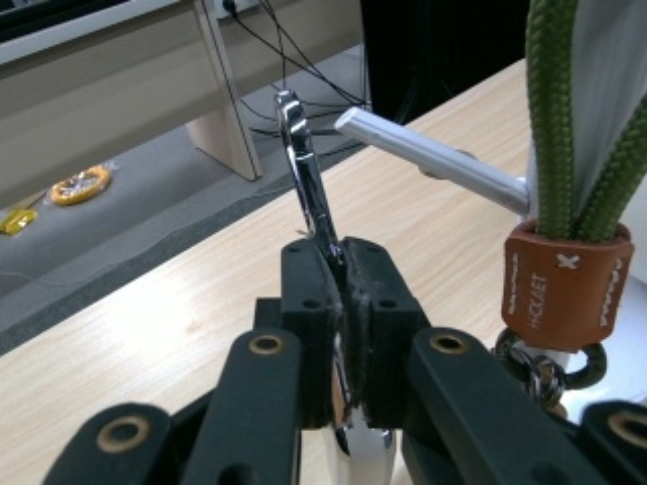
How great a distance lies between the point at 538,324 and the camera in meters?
0.106

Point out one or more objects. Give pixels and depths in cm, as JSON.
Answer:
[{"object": "peg", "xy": [433, 158], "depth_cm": 11.1}, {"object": "brown leather tag", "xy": [567, 285], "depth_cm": 10.4}]

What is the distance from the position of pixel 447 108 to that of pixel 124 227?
148.3 centimetres

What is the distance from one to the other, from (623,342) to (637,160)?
0.168 m

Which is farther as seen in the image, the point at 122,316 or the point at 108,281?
the point at 108,281

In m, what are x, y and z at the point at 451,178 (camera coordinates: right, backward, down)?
(0.032, -0.113, -0.016)

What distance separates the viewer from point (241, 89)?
1556mm

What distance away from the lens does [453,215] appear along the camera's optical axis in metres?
0.333

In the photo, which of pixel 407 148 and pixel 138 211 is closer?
pixel 407 148

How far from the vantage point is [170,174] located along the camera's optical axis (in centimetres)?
192.4

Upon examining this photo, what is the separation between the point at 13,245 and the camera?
1699 millimetres

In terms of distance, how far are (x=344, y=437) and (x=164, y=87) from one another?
1495mm

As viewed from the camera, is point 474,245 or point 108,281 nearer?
point 474,245

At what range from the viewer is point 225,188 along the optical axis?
173.7cm

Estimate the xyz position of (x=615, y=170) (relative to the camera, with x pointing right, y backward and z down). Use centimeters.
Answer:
(5.6, -8.7, -1.4)

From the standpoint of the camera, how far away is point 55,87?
118.9 centimetres

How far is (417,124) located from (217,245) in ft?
0.802

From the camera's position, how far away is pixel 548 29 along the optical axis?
0.246ft
